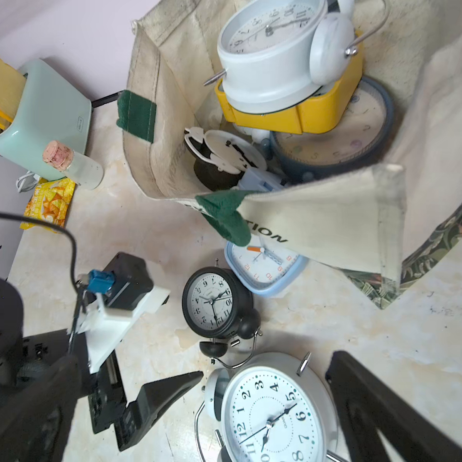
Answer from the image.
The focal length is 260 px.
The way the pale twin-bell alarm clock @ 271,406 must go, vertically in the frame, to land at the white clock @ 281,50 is up.
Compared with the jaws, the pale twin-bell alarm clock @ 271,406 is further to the right in the image.
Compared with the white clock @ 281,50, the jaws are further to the left in the image.
